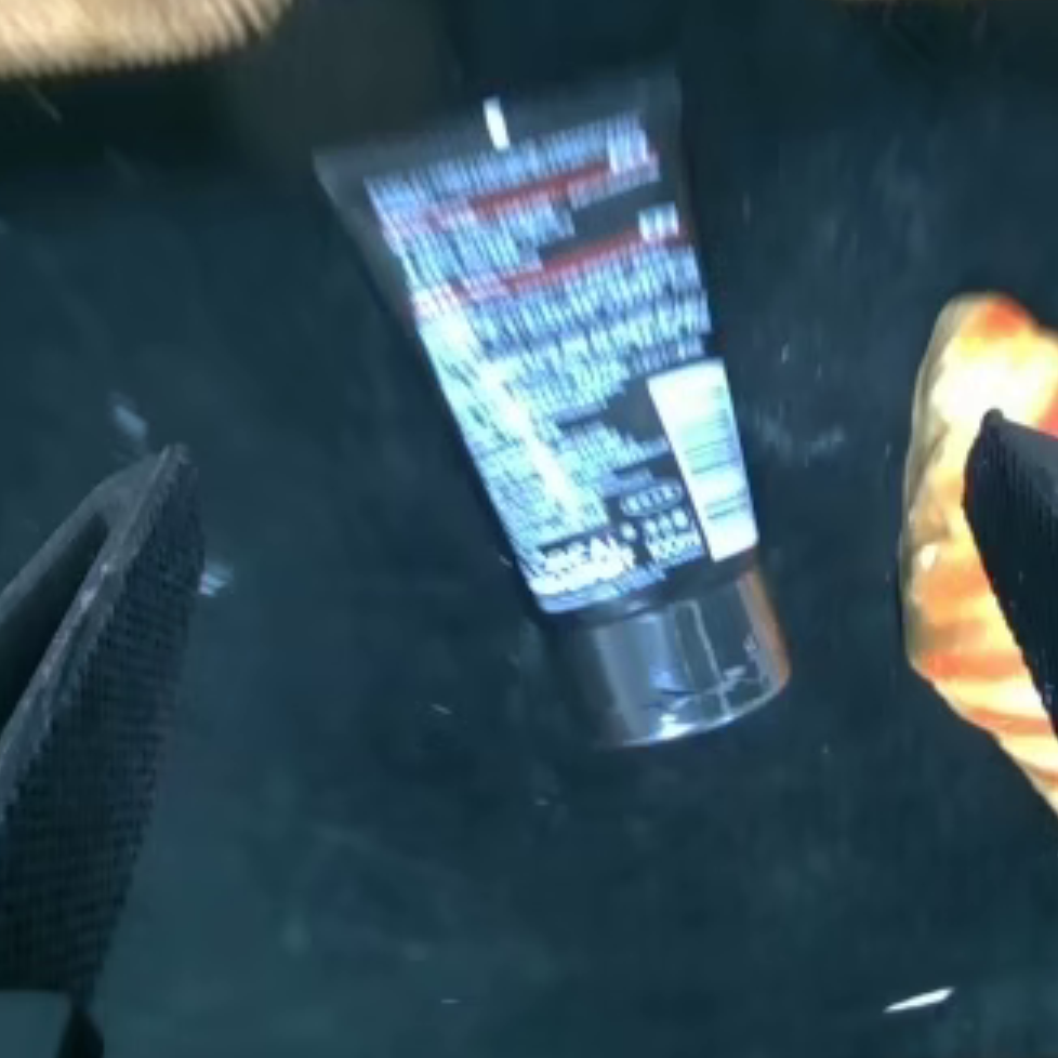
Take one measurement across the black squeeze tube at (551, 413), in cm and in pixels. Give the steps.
Physical size: about 13.3 cm
Opposite edges: (491, 100), (615, 744)
Size in pixels = sqrt((615 - 491)^2 + (744 - 100)^2) = 656 px
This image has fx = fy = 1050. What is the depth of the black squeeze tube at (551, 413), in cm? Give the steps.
Depth = focal length * physical size / size in pixels = 1050 * 13.3 / 656 = 21.3 cm
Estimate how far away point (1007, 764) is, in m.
0.286
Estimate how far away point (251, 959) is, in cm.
24.0
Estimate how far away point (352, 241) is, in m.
0.214
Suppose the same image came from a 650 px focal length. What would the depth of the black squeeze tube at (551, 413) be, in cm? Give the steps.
Depth = focal length * physical size / size in pixels = 650 * 13.3 / 656 = 13.2 cm
